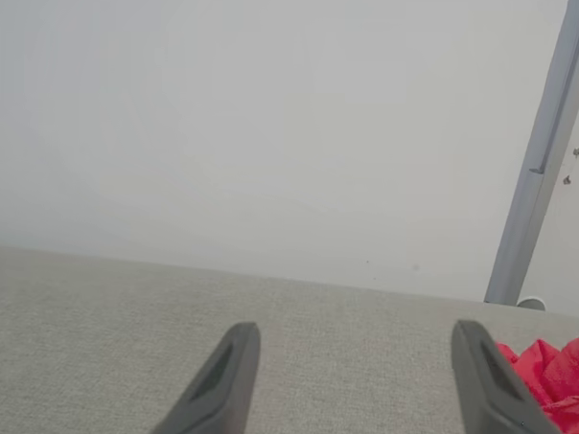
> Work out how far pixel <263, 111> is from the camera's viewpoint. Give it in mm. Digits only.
603
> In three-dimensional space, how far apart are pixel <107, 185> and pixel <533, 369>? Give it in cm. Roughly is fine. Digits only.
56
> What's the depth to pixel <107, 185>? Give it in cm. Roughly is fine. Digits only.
66
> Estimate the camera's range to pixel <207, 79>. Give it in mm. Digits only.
593
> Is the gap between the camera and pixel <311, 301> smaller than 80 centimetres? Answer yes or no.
yes
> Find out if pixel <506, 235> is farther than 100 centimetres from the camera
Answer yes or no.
no
